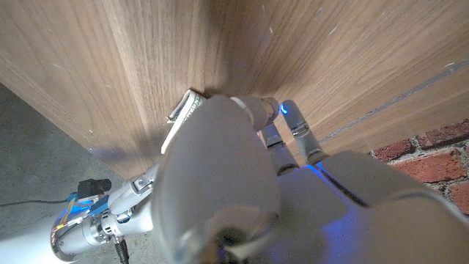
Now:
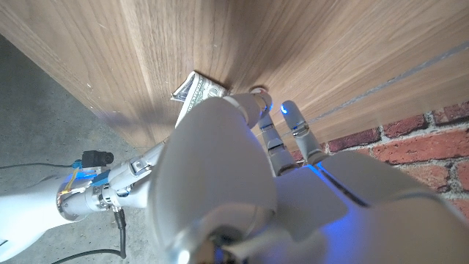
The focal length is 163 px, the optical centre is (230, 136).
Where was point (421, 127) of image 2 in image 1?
[409, 151]
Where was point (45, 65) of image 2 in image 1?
[52, 117]
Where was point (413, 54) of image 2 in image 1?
[382, 92]
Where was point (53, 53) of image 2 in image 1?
[61, 107]
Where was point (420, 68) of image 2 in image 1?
[392, 102]
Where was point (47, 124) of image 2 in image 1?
[44, 162]
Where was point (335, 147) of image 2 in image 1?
hidden
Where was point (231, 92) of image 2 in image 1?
hidden
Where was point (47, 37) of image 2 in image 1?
[58, 96]
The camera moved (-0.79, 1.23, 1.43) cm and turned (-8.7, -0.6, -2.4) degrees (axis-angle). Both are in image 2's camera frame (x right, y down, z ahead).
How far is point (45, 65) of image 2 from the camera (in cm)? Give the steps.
Same point in image 1: (52, 117)
Lens distortion: small, but non-square pixels can throw off triangulation
Estimated depth ≈ 18.4 cm
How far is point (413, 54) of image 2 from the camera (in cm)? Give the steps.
Same point in image 1: (382, 92)
Lens distortion: small, but non-square pixels can throw off triangulation
Estimated depth ≈ 20.4 cm
